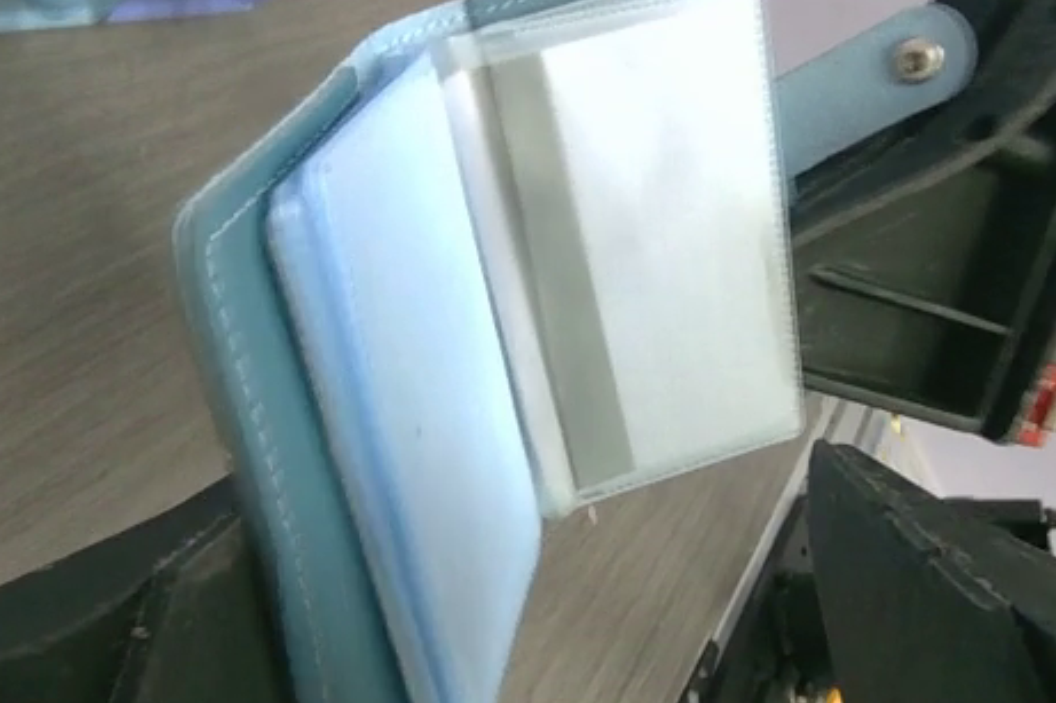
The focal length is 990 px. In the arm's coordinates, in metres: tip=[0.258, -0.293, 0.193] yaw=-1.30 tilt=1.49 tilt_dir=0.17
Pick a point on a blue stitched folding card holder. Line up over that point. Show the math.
Blue stitched folding card holder: at (484, 257)
Where the gripper would land: (18, 655)
Error right in the picture: about -0.009 m, ignoring height (the point only appears right of the landing spot because of the viewpoint)
Error up in the picture: about 0.037 m
Picture right, in the arm's axes = (cos(yaw), sin(yaw)) = (cos(-1.30), sin(-1.30)) = (0.267, -0.964)
Picture up, in the arm's axes = (-sin(yaw), cos(yaw)) = (0.964, 0.267)
Move = error right * picture right + error up * picture up = -0.009 * (0.267, -0.964) + 0.037 * (0.964, 0.267) = (0.033, 0.019) m
Target = tip + move = (0.258, -0.293) + (0.033, 0.019) = (0.291, -0.274) m
Distance to move = sqrt(0.033^2 + 0.019^2) = 0.038 m
Lined up to begin with (within 0.02 m)? 0.038 >= 0.02, so no
